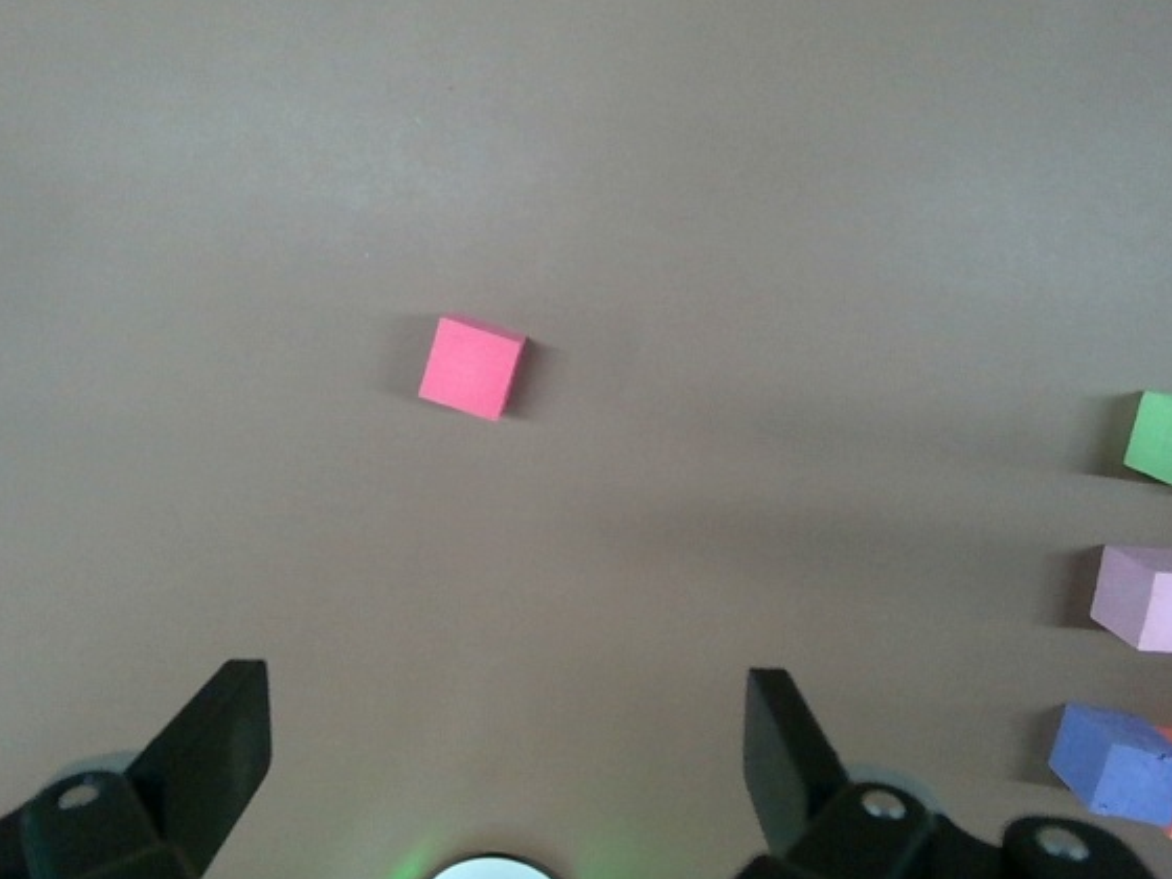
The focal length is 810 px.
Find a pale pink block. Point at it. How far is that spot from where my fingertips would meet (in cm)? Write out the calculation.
Where the fingertips would meet: pixel (508, 711), depth ≈ 16.4 cm
Pale pink block: pixel (1160, 595), depth ≈ 58.2 cm
Forward = object depth - fingertip depth = 58.2 - 16.4 = 41.8 cm
Right of the fingertips ≈ 44.6 cm
Down from the fingertips ≈ 7.6 cm
Straight-line distance = √(forward² + right² + down²) = √(41.8² + 44.6² + 7.6²) = 61.6 cm
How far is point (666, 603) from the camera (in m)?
0.660
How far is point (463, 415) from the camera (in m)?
0.640
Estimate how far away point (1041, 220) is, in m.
0.597
